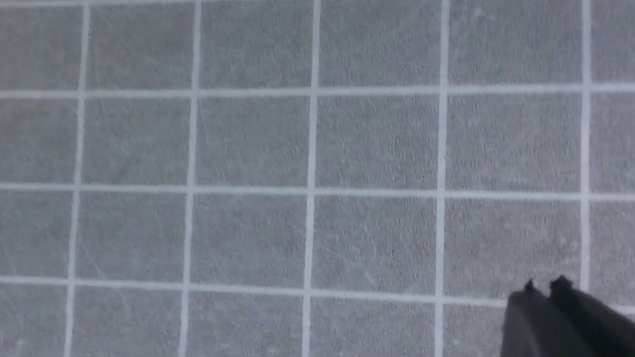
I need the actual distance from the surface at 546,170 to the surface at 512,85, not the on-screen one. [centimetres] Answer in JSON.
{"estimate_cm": 3.3}
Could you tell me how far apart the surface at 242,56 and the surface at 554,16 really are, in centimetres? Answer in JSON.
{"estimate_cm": 11.5}
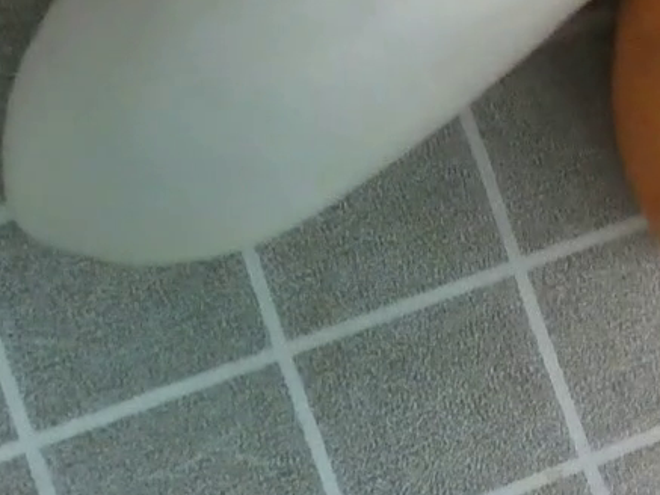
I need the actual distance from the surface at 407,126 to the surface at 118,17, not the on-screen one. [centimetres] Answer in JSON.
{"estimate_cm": 4.6}
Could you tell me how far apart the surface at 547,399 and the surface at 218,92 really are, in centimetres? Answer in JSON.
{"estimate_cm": 9.2}
